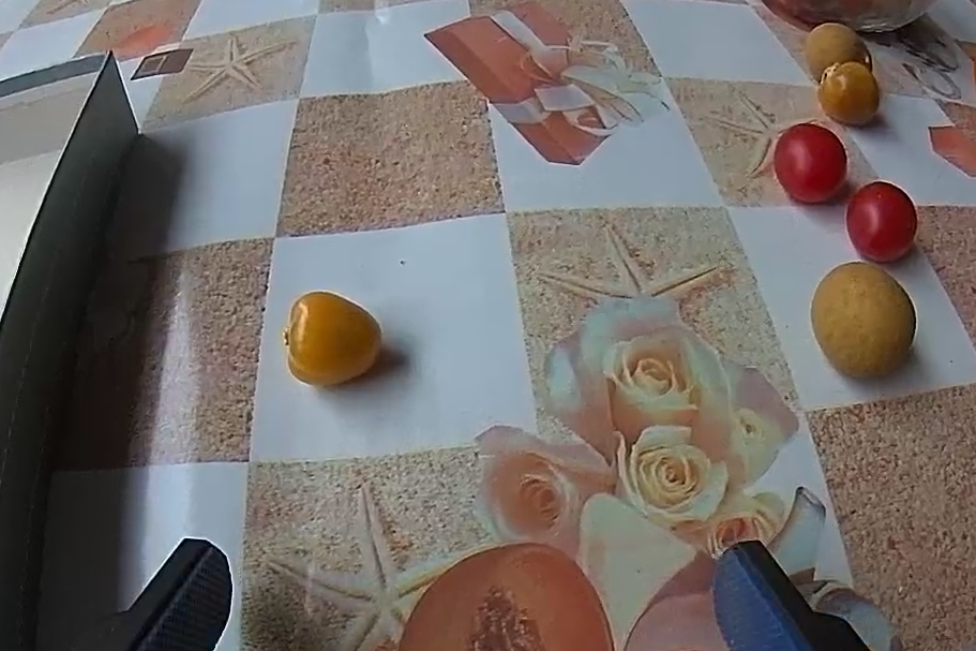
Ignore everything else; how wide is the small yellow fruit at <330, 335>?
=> 2 cm.
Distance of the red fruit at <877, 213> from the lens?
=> 15 cm.
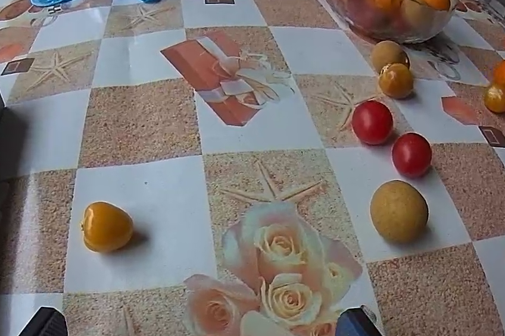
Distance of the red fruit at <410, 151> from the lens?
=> 16 cm.
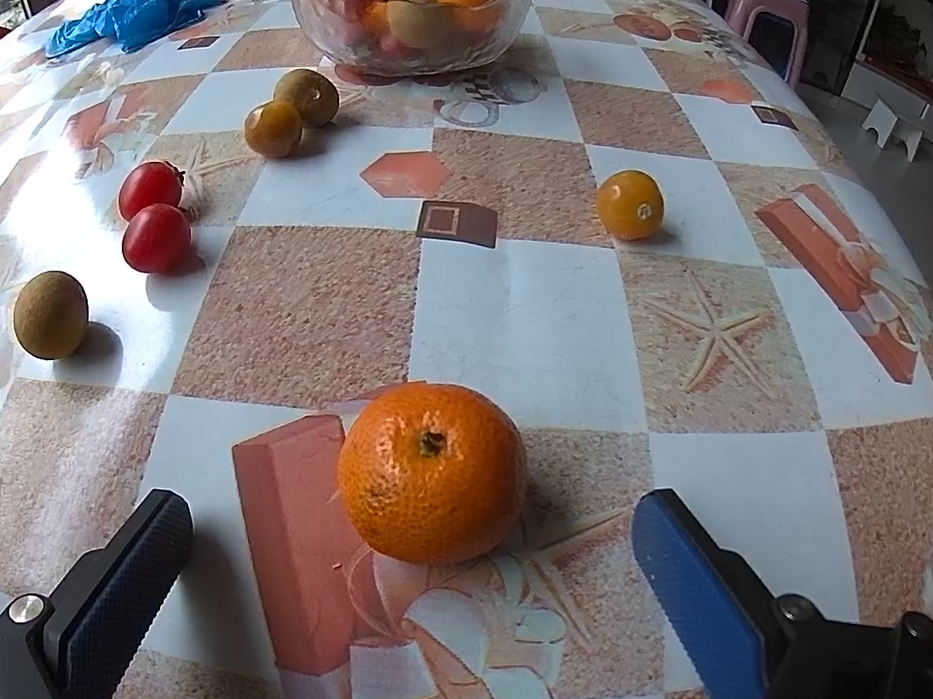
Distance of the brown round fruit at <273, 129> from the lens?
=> 18 cm.
